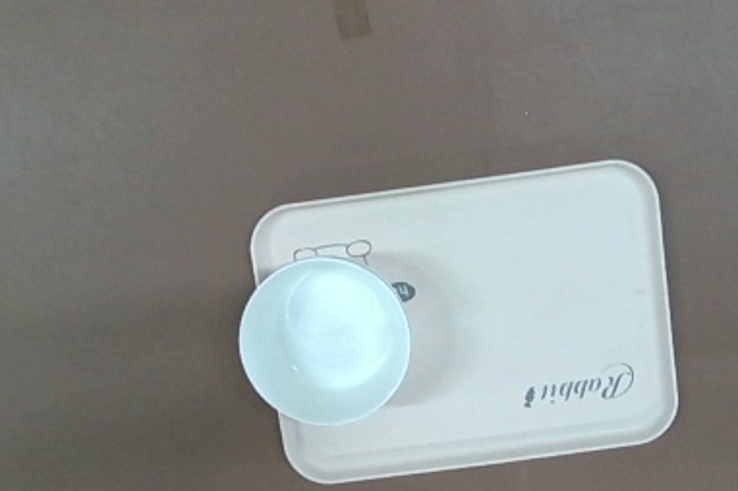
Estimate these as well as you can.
- Check whether the width of the cup is under 20 cm. Answer yes or no.
= Yes.
- How much distance separates the camera from the tray (cm)? No need to be exact. Just the number.
= 57
- What's the depth of the cup in this frame (cm)? No need to be exact. Just the number.
= 56
- Can you estimate how far the cup near (323,327) is from the tray near (528,275) (cm)? No need to be exact. Just the number.
= 16
